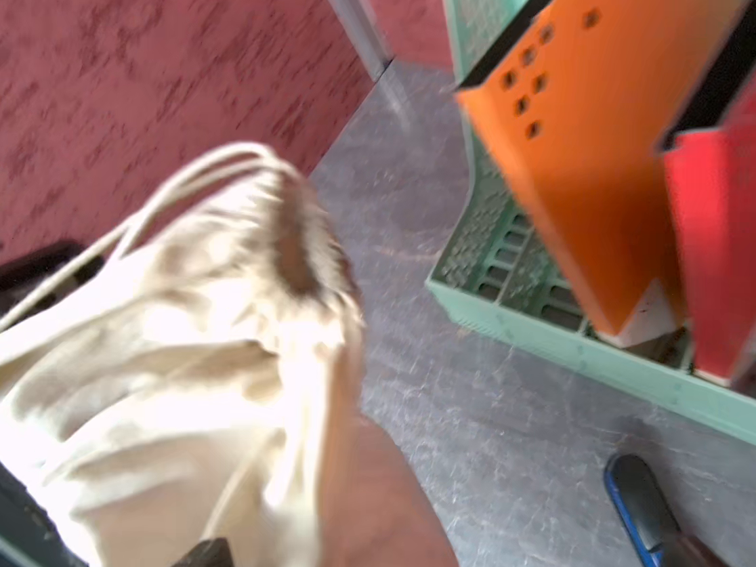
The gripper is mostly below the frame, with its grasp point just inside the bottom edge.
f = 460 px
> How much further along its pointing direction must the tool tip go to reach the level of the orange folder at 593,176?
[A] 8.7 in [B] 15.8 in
[A] 8.7 in
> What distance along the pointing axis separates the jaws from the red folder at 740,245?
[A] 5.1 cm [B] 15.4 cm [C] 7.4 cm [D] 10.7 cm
[B] 15.4 cm
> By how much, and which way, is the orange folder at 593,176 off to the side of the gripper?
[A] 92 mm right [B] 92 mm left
[A] 92 mm right
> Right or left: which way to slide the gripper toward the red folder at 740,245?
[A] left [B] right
[B] right
